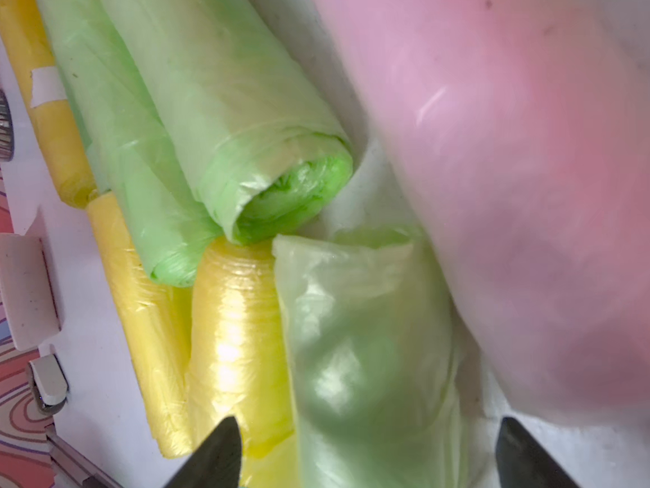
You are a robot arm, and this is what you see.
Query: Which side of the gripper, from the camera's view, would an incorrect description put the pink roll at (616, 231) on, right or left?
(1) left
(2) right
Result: (1) left
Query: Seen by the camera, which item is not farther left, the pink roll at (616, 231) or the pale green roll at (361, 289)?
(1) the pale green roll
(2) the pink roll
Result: (2) the pink roll
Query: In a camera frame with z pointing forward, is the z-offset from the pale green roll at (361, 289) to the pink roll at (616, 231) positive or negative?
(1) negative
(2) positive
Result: (1) negative
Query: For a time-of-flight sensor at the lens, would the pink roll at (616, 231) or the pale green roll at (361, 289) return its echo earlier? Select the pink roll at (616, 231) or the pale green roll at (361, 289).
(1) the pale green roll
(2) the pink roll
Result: (2) the pink roll
